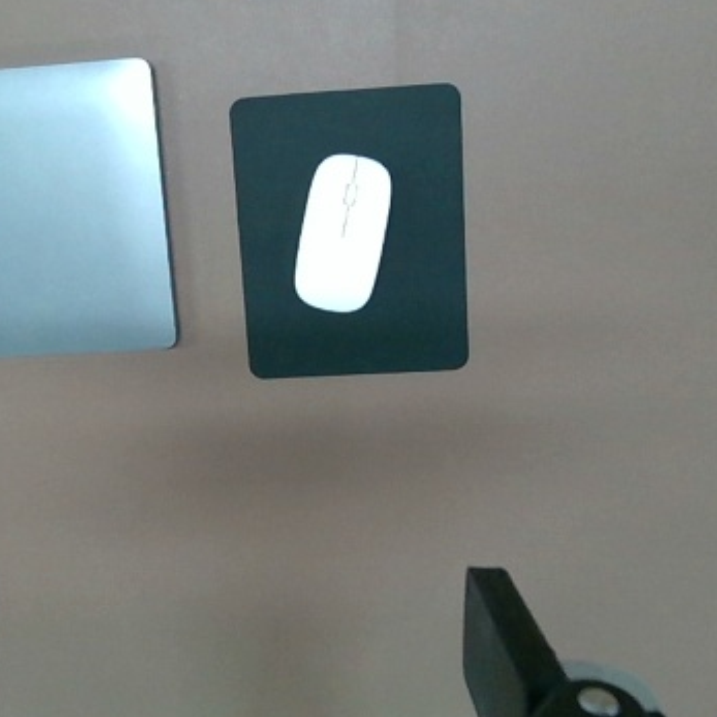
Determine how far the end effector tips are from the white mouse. roughly 43.3cm
